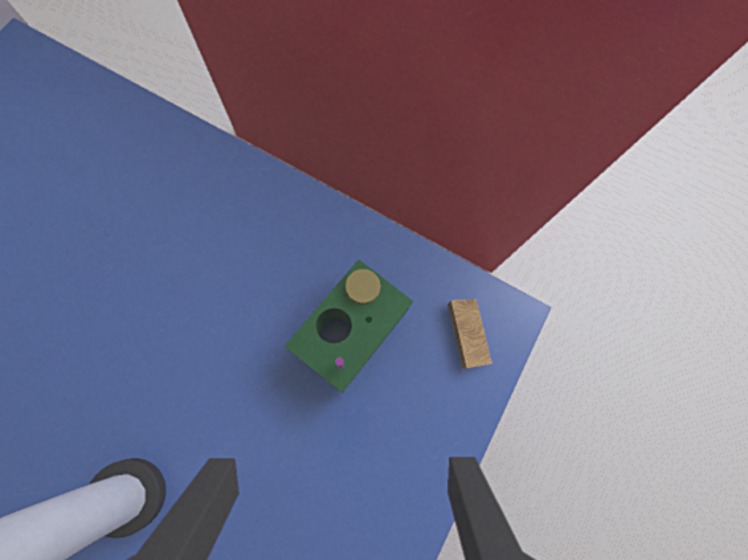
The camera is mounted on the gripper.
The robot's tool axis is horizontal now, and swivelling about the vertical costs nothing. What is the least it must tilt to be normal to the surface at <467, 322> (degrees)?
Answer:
63
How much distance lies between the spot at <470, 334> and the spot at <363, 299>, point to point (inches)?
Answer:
7
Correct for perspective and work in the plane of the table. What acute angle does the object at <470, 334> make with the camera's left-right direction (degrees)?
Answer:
79
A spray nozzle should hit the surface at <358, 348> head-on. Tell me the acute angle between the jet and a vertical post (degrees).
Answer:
0
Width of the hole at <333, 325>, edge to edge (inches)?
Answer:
2
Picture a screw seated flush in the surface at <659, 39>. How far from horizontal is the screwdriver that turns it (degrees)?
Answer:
0
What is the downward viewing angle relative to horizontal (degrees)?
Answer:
72
